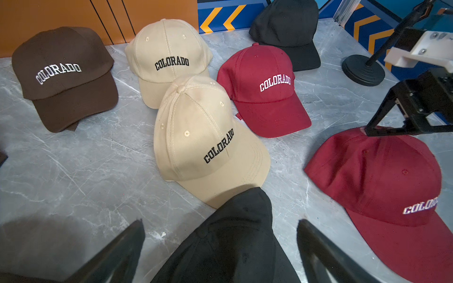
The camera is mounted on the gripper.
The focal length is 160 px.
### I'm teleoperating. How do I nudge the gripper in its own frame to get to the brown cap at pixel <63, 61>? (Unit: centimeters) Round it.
Left: 32 centimeters, up: 7 centimeters, forward: 29 centimeters

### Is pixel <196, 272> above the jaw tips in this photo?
No

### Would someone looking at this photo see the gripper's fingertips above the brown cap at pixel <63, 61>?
No

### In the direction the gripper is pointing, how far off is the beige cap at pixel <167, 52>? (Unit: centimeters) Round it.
33 centimeters

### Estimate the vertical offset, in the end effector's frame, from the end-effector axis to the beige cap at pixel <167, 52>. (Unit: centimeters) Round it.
Up: 9 centimeters

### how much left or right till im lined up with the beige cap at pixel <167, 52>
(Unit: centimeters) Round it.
Left: 12 centimeters

